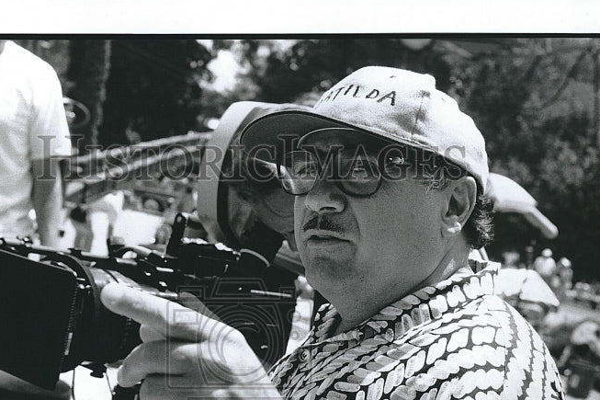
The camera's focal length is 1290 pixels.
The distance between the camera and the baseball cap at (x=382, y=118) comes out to 1.4 m.
